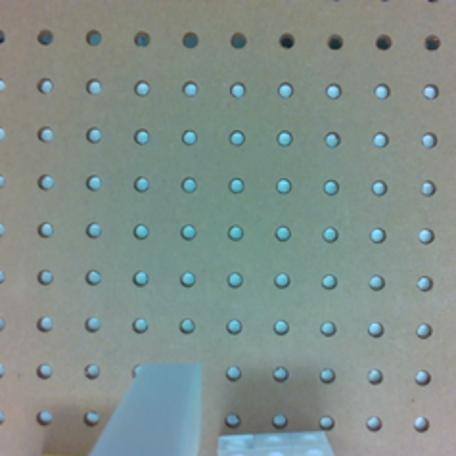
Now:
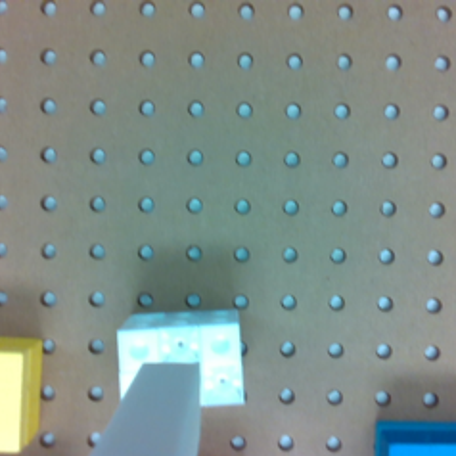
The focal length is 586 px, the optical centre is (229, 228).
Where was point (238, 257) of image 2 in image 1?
[324, 378]
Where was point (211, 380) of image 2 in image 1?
out of view
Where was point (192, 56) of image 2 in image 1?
[279, 184]
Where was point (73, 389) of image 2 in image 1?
out of view
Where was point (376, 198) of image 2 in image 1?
out of view
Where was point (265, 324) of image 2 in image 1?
[351, 445]
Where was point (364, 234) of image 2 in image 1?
[448, 357]
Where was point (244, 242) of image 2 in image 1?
[330, 363]
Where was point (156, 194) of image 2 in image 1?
[243, 317]
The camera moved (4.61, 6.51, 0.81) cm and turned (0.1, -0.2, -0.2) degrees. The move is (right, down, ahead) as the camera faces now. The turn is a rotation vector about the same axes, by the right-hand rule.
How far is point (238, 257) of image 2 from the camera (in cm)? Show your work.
Same point in image 1: (324, 378)
Lens distortion: small
Corrected for the turn = (324, 378) rotated by (-0.1, 0.2, 0.2) degrees = (326, 380)
Shift in y = 380 - 257 = 123 px
Pixels from centre = 380 - 228 = 152 px
Depth = (focal length * move down - pixels from centre * move ahead) / shift = (586 * 6.51 - 152 * 0.81) / 123 = (3814.86 - 123.12) / 123 = 3691.74 / 123 = 30.0 cm
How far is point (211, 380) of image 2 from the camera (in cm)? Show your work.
Same point in image 1: out of view, so can't triangulate
Estimated depth: about 26.8 cm
